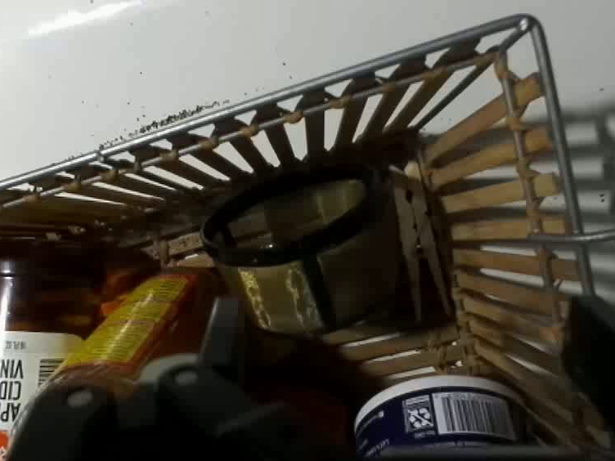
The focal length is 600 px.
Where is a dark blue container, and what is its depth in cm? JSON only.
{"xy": [437, 418], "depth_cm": 25.7}
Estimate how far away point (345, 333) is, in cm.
34.1
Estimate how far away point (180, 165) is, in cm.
26.5
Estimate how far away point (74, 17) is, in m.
0.318
